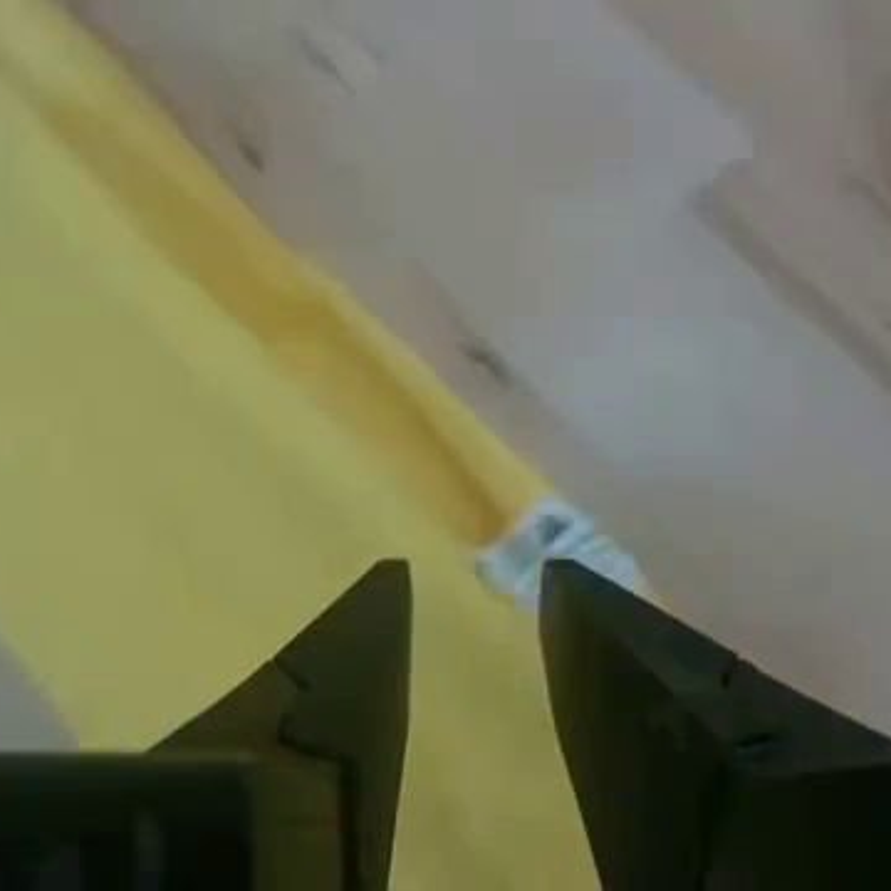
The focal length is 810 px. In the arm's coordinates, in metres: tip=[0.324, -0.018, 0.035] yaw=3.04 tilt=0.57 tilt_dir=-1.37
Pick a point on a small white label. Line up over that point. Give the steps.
Small white label: at (553, 533)
Where the gripper would land: (500, 590)
Gap right in the image ~ 0.011 m
Gap up in the image ~ 0.011 m
Image right, in the arm's axes = (cos(yaw), sin(yaw)) = (cos(3.04), sin(3.04)) = (-0.995, 0.101)
Image up, in the arm's axes = (-sin(yaw), cos(yaw)) = (-0.101, -0.995)
Move = gap right * image right + gap up * image up = 0.011 * (-0.995, 0.101) + 0.011 * (-0.101, -0.995) = (-0.012, -0.010) m
New position = tip + move = (0.324, -0.018) + (-0.012, -0.010) = (0.312, -0.028) m
Length of the move = sqrt((-0.012)**2 + (-0.010)**2) = 0.016 m
Lined up to begin with (within 0.02 m)? 0.016 < 0.02, so yes
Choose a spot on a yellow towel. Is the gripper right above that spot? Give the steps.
Yellow towel: at (157, 441)
Where the gripper would land: (500, 590)
Gap right in the image ~ -0.072 m
Gap up in the image ~ 0.031 m
Image right, in the arm's axes = (cos(yaw), sin(yaw)) = (cos(3.04), sin(3.04)) = (-0.995, 0.101)
Image up, in the arm's axes = (-sin(yaw), cos(yaw)) = (-0.101, -0.995)
Move = gap right * image right + gap up * image up = -0.072 * (-0.995, 0.101) + 0.031 * (-0.101, -0.995) = (0.069, -0.038) m
New position = tip + move = (0.324, -0.018) + (0.069, -0.038) = (0.393, -0.056) m
Length of the move = sqrt(0.069**2 + (-0.038)**2) = 0.079 m
Lined up (within 0.02 m)? 0.079 >= 0.02, so no
